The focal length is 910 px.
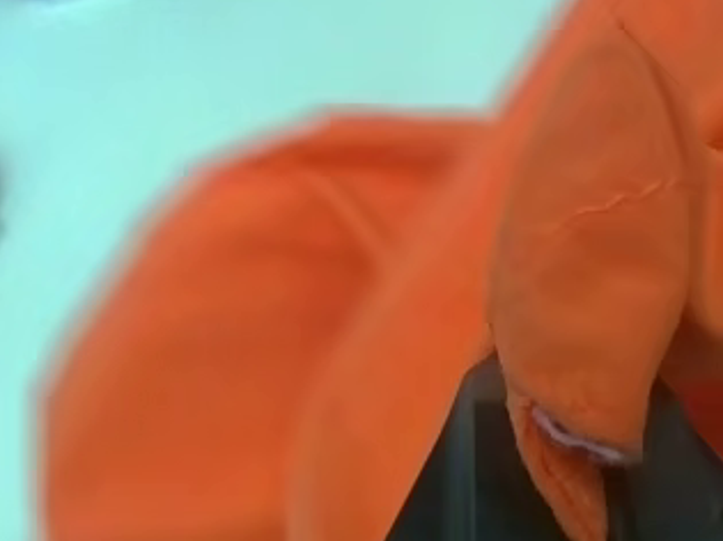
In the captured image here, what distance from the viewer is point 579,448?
6.8 cm

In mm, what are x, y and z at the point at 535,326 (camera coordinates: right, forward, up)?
(14, 69, -4)

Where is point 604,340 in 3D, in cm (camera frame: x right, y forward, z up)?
(1.9, 6.8, -0.5)

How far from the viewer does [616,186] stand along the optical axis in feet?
0.230

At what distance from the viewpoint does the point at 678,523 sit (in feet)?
0.207

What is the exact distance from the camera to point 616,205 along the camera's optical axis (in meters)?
0.069

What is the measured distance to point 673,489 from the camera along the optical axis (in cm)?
6.5

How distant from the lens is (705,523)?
2.48 inches

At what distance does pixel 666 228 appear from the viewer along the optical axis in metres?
0.070

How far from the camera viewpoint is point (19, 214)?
52.1 centimetres

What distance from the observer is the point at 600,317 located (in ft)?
0.224

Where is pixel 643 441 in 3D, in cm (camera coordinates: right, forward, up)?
(2.2, 6.7, -1.3)
